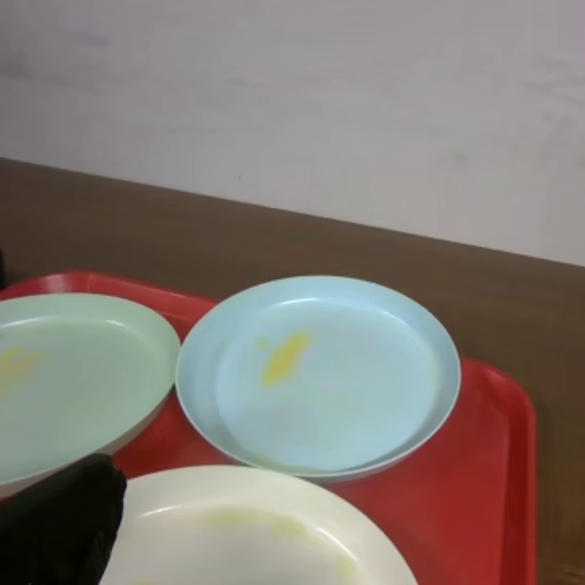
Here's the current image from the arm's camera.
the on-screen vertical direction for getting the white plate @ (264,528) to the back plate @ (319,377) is up
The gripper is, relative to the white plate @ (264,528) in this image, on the right.
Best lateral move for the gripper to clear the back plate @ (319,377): right.
